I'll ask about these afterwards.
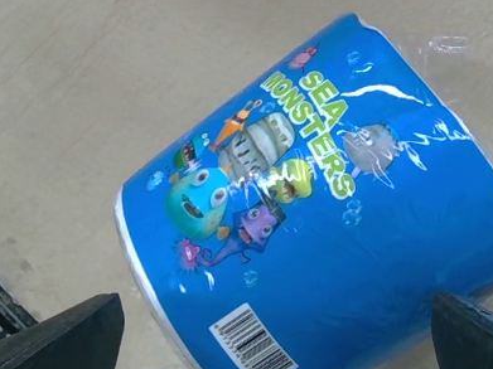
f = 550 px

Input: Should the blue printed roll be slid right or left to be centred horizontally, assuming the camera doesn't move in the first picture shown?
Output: left
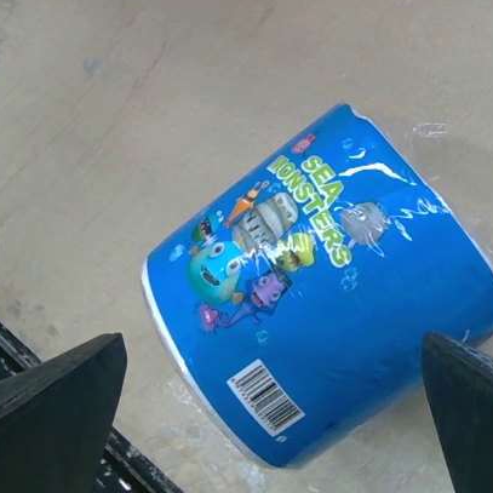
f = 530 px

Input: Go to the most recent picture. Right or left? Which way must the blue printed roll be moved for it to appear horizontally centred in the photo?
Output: left
